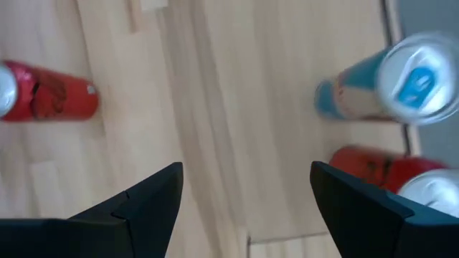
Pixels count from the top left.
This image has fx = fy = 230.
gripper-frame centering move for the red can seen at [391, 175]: right 10.5 cm / down 3.2 cm
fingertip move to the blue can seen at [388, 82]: right 8.6 cm / up 3.4 cm / forward 4.5 cm
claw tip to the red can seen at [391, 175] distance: 11.9 cm
